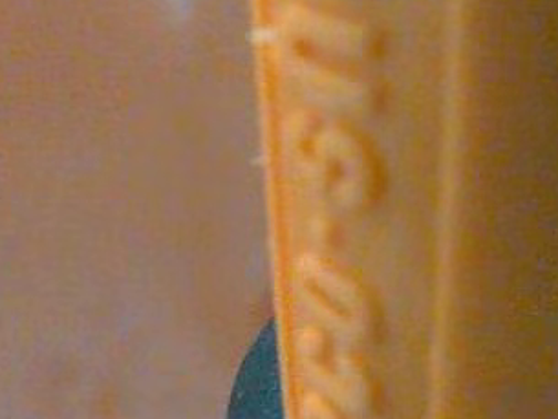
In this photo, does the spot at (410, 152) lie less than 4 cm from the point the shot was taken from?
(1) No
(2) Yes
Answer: 1
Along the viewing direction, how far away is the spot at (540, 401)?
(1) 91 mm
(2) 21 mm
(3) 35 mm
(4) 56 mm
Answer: 4
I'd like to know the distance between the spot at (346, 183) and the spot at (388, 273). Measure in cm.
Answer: 0.8 cm
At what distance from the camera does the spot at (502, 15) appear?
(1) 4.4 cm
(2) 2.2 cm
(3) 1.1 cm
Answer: 1
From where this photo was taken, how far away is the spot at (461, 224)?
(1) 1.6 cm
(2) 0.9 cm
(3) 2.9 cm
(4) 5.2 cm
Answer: 4
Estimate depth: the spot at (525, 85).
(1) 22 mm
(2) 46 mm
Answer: 2
